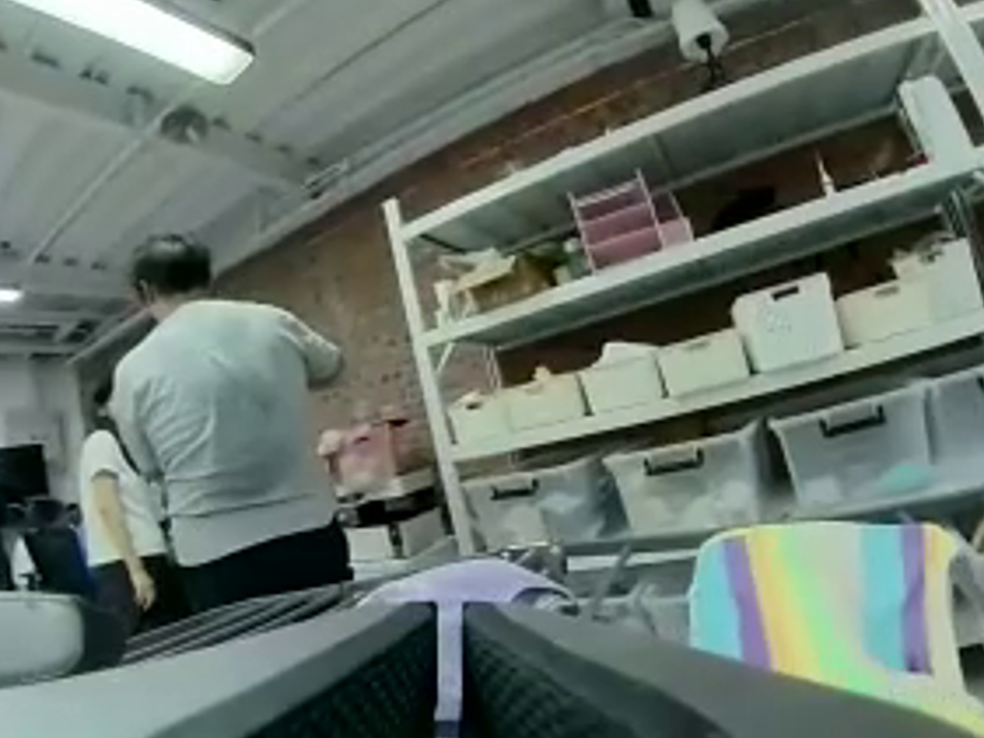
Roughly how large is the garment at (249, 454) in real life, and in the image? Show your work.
Physical size ≈ 63.6 cm
Opposite edges: (200, 299), (276, 539)
Size in the image = √((276 − 200)² + (539 − 299)²) = 252 px
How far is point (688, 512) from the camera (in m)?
1.399
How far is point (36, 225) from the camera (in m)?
2.892
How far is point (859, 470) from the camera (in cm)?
118.3
